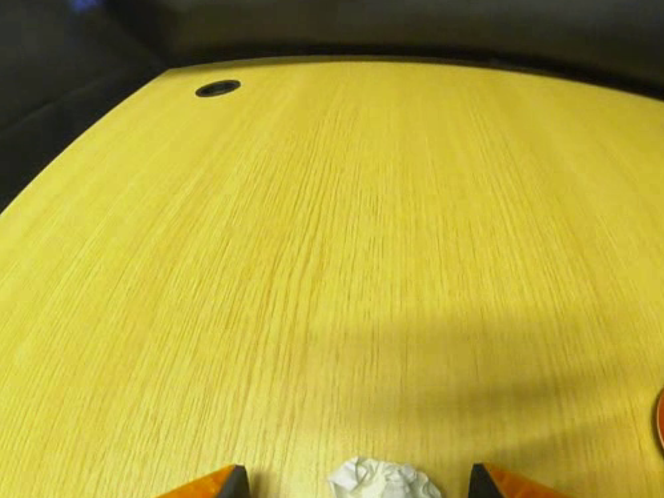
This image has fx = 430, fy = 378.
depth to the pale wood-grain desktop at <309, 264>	22 cm.
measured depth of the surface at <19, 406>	16 cm.
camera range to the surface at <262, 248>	23 cm.
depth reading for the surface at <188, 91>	43 cm.
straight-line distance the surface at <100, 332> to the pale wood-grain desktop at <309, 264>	12 cm.
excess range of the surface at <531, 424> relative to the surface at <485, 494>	3 cm.
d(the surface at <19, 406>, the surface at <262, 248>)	17 cm.
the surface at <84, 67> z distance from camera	43 cm.
